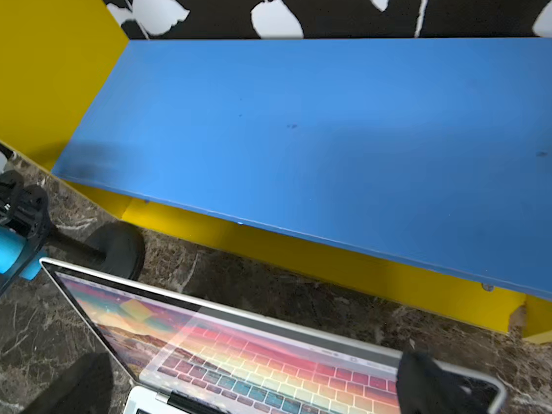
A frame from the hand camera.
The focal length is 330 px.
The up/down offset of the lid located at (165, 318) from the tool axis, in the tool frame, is 99 mm down.
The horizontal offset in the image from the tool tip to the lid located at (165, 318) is 60 mm left.
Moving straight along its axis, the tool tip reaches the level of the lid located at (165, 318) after 104 mm.
